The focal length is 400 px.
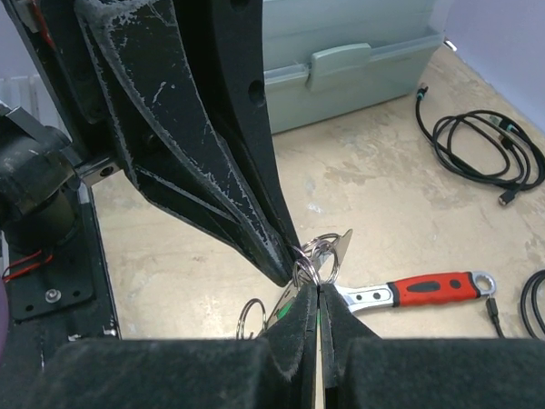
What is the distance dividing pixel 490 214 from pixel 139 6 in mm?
539

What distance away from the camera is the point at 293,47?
1.579ft

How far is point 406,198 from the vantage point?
0.53 metres

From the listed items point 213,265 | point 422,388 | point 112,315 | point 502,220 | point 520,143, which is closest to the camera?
point 422,388

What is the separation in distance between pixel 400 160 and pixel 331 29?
21.2 centimetres

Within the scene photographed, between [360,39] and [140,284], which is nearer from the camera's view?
[140,284]

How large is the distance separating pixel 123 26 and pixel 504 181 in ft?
1.90

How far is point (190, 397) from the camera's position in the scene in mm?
32

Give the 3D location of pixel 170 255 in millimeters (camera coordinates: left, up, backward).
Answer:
(113, -58, -461)

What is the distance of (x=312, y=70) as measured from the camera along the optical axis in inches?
19.64

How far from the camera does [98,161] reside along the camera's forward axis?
0.573 ft

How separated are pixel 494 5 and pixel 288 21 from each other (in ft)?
1.65

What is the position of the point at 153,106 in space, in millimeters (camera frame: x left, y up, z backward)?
(35, 29, -122)

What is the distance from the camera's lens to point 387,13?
1.665 feet

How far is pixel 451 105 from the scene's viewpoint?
0.67 metres

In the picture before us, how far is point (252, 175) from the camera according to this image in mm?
154

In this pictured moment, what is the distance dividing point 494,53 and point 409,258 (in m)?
0.52

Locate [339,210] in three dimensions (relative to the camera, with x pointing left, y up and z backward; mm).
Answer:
(-88, -8, -511)

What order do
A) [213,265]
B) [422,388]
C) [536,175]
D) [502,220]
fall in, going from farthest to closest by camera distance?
[536,175] > [502,220] > [213,265] > [422,388]

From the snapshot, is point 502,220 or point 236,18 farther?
point 502,220

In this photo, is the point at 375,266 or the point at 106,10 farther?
the point at 375,266

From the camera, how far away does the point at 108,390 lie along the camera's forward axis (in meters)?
0.03

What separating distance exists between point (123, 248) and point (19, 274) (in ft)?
0.31
